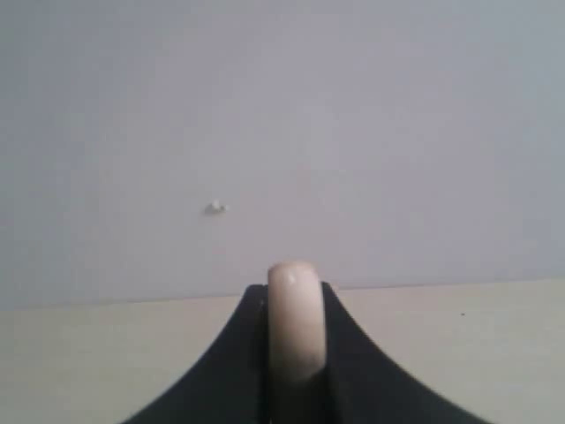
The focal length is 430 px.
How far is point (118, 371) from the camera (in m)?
0.47
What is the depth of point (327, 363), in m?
0.08
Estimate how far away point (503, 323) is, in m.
0.46
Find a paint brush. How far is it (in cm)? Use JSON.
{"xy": [296, 331], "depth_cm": 8.7}
